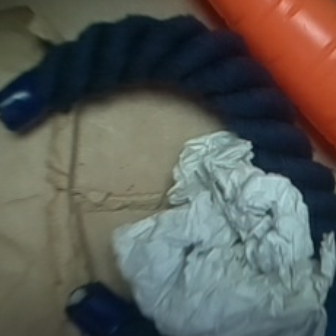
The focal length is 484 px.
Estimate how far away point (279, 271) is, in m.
0.110
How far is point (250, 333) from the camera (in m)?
0.115
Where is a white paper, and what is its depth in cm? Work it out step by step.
Location: (231, 246)
Endpoints: (167, 335), (301, 196)
Size in pixels = √((301 − 167)² + (335 − 196)²) = 193 px
Physical size ≈ 4.7 cm
Distance from the camera = focal length × physical size ÷ size in pixels = 484 × 4.7 ÷ 193 = 11.8 cm
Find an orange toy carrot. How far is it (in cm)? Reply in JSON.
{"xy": [303, 34], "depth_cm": 12.3}
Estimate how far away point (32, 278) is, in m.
0.142
